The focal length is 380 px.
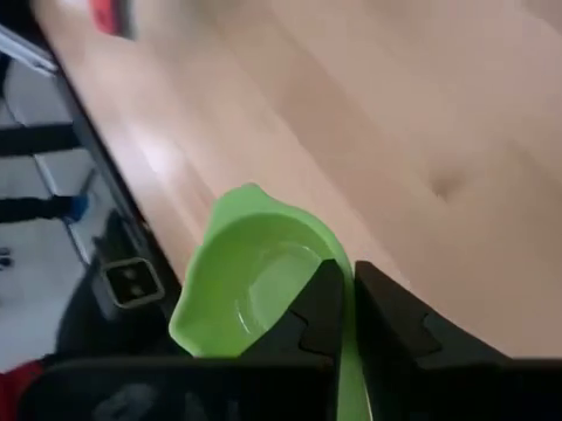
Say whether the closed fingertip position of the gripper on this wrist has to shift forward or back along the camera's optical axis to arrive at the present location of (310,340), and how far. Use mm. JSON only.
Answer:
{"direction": "back", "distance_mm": 49}

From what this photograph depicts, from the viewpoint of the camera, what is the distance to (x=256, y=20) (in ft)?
0.889

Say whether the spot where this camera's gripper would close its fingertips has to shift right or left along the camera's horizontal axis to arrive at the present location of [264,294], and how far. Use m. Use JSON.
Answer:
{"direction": "left", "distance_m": 0.026}

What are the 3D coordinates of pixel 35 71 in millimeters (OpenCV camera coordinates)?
(-307, -175, 498)

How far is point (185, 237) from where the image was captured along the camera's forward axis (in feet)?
1.134

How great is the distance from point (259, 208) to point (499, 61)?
14.1 centimetres

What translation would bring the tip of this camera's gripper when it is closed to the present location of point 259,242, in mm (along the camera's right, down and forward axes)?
(-27, -8, 18)

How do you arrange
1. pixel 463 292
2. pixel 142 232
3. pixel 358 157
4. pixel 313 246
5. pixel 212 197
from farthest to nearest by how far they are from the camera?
pixel 142 232 > pixel 212 197 > pixel 358 157 > pixel 463 292 > pixel 313 246

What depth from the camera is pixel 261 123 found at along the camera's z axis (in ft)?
0.881

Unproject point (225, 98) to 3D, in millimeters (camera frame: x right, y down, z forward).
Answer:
(-42, -86, 294)

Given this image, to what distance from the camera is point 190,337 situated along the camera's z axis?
0.120 meters

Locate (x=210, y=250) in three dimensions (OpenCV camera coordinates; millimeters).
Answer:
(-22, 13, 123)

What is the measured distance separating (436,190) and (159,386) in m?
0.184

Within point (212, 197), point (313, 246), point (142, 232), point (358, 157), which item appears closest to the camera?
point (313, 246)

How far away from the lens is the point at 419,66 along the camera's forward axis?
0.194 metres

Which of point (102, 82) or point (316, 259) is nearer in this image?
point (316, 259)

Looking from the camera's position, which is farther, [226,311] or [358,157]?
[358,157]

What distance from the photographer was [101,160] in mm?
422

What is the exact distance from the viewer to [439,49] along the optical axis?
18.7cm

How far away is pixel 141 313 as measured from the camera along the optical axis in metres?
0.350

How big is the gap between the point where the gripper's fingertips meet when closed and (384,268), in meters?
0.113

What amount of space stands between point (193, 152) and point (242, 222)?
21.8cm

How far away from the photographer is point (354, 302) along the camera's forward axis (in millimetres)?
91

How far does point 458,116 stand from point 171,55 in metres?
0.262

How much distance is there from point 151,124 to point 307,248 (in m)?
0.298

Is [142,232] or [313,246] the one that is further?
[142,232]

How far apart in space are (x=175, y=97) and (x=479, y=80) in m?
0.257
